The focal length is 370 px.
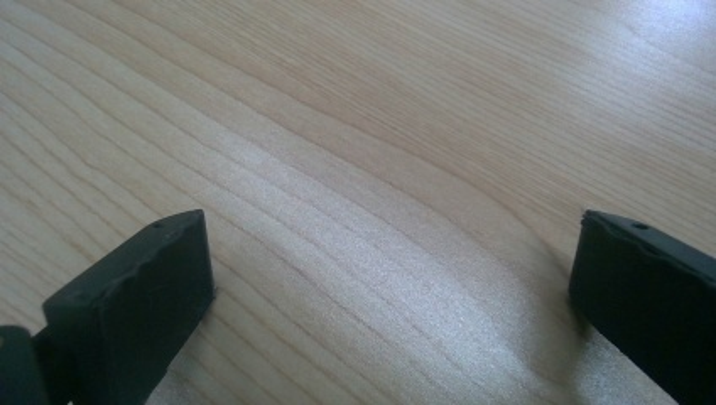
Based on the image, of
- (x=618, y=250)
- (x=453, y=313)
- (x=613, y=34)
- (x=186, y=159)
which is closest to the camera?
(x=618, y=250)

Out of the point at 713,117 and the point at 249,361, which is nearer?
the point at 249,361

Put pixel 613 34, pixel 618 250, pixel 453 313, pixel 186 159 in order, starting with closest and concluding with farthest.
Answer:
pixel 618 250
pixel 453 313
pixel 186 159
pixel 613 34

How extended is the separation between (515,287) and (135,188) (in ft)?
0.369

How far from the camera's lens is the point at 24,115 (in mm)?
122

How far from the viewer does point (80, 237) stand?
0.103 meters

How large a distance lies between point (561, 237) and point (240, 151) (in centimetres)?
9.9

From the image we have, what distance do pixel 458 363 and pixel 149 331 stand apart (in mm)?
68

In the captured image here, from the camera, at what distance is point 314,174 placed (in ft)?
0.367

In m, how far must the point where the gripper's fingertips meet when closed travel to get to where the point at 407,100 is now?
0.044

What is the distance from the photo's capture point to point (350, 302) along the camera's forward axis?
95mm

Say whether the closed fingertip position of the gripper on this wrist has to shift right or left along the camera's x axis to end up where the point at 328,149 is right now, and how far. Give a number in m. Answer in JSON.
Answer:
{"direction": "left", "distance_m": 0.018}

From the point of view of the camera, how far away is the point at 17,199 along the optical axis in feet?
0.355

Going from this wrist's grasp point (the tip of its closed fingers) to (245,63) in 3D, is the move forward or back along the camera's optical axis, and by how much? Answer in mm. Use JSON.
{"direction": "forward", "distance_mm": 20}

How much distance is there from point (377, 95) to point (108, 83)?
0.095 metres

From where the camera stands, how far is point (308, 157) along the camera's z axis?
4.51 inches

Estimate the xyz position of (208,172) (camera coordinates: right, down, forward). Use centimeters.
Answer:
(-4.6, -0.9, 11.2)

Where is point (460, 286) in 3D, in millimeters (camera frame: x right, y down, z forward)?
(27, 22, 97)

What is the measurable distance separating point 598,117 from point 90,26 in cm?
19.0

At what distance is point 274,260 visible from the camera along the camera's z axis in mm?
100

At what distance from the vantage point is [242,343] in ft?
0.298

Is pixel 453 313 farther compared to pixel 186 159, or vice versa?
pixel 186 159

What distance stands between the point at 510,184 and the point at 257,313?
0.081 metres

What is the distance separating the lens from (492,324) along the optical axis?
93 mm

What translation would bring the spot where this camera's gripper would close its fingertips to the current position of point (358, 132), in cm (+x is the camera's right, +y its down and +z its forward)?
(-0.8, -2.9, 0.7)

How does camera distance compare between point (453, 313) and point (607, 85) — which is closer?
point (453, 313)

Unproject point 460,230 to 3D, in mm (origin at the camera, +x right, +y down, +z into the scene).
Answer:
(29, 8, 104)
